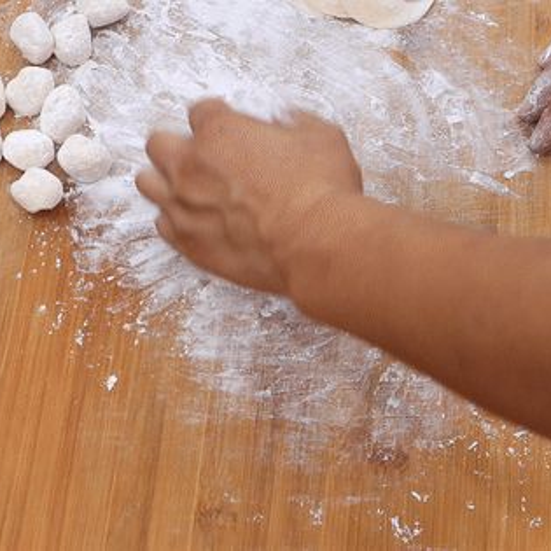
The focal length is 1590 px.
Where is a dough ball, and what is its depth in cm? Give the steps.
Position in the image: (63, 114)
Edge pixels: (55, 140), (72, 86)
Apparent span = √((72 - 55)² + (140 - 86)²) = 57 px
True span ≈ 3.3 cm
Distance = focal length × true span / apparent span = 1590 × 3.3 / 57 = 92.1 cm
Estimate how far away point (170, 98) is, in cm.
93.6
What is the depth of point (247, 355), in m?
0.873
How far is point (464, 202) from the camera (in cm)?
91.6
